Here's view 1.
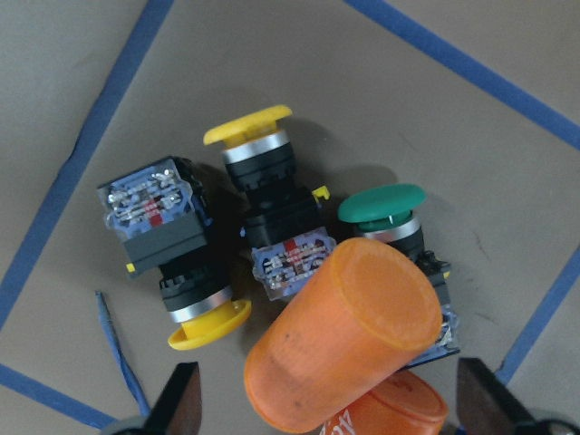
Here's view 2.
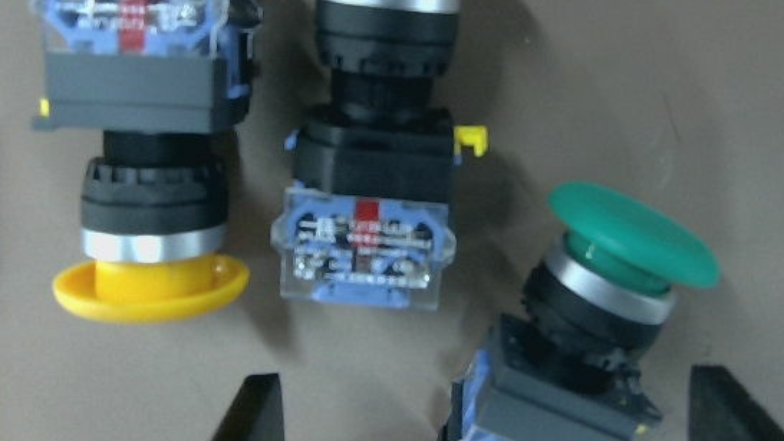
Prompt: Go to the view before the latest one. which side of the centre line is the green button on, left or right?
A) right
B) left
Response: A)

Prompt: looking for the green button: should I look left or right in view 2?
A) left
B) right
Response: B)

